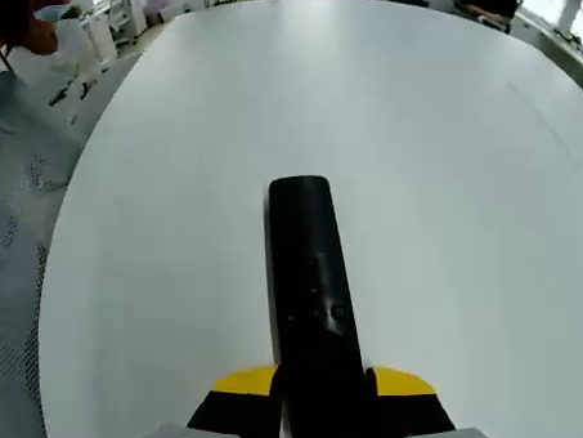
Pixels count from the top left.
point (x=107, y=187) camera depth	200 millimetres
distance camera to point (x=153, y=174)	203 millimetres
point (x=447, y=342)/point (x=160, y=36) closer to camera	point (x=447, y=342)
